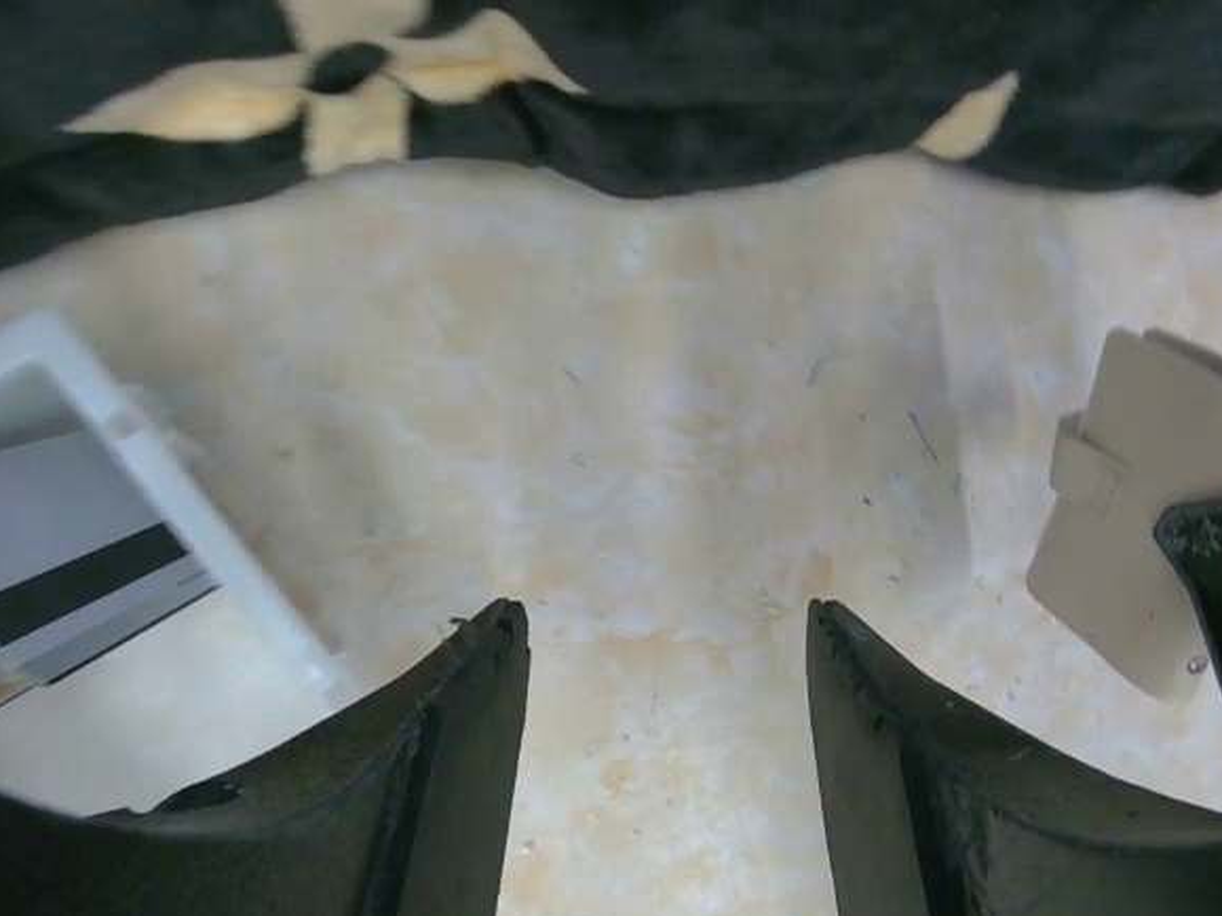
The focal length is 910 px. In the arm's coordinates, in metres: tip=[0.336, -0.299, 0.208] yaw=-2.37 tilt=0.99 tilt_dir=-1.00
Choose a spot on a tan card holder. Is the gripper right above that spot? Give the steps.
Tan card holder: pixel (1180, 437)
Spot straight below the gripper: (511, 604)
Error right in the picture ≈ 0.186 m
Error up in the picture ≈ 0.052 m
Picture right, in the arm's axes = (cos(yaw), sin(yaw)) = (cos(-2.37), sin(-2.37)) = (-0.717, -0.697)
Picture up, in the arm's axes = (-sin(yaw), cos(yaw)) = (0.697, -0.717)
Move = error right · picture right + error up · picture up = 0.186 · (-0.717, -0.697) + 0.052 · (0.697, -0.717) = (-0.097, -0.167) m
Goal = tip + move = (0.336, -0.299) + (-0.097, -0.167) = (0.239, -0.466) m
Length of the move = √((-0.097)² + (-0.167)²) = 0.193 m
Lined up (within 0.02 m)? 0.193 ≥ 0.02, so no
